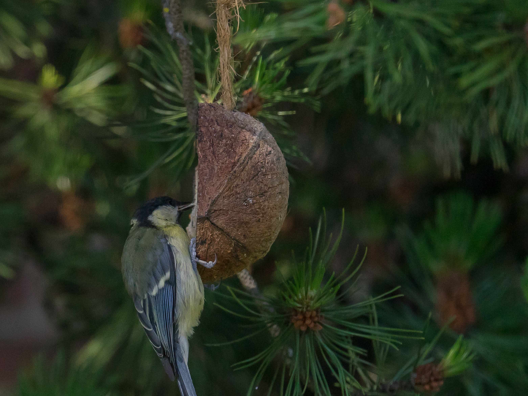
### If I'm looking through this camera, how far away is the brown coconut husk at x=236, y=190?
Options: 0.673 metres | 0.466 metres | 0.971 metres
0.673 metres

